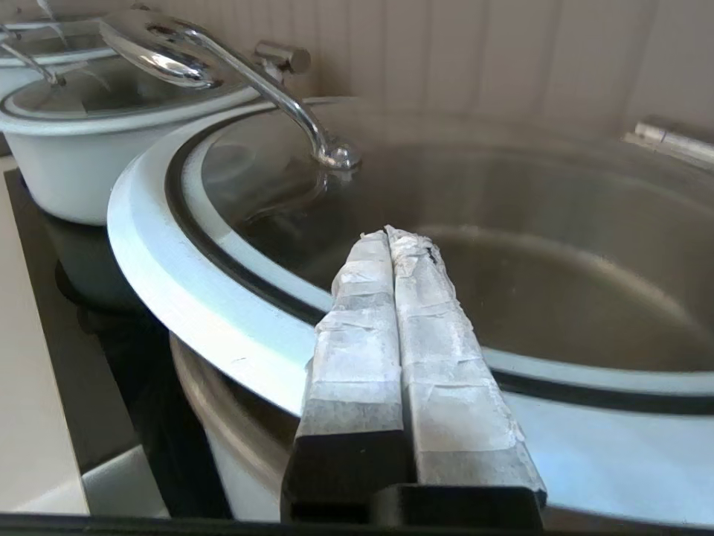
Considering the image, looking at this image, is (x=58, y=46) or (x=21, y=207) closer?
(x=21, y=207)

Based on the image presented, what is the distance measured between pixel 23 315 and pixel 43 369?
0.262 feet

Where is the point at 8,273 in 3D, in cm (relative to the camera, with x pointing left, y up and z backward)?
(33.0, -0.5, -45.2)

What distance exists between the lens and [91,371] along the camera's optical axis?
0.35 m

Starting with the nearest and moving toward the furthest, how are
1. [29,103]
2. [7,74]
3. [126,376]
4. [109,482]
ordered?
[109,482], [126,376], [29,103], [7,74]

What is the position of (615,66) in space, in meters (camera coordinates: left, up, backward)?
(-0.197, 0.154, -0.370)

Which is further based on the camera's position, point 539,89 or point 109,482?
point 539,89

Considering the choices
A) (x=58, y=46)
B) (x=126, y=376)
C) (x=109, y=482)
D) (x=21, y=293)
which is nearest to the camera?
(x=109, y=482)

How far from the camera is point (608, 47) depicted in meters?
0.37

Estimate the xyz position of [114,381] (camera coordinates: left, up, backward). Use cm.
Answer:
(17.3, -8.1, -34.1)

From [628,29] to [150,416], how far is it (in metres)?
0.43

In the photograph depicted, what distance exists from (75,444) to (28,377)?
0.272ft

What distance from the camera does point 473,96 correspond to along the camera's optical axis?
1.613ft

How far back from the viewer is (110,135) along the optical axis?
0.46m

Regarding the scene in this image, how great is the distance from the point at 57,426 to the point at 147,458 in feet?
0.23

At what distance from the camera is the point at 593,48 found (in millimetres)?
377

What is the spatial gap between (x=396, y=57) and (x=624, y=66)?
26.8 cm

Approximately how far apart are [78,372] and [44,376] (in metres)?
0.02

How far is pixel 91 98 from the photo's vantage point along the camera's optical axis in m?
0.54

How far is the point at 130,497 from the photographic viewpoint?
268mm

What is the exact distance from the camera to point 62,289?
0.43 meters

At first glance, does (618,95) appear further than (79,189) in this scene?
No

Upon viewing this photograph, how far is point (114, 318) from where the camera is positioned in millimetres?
402
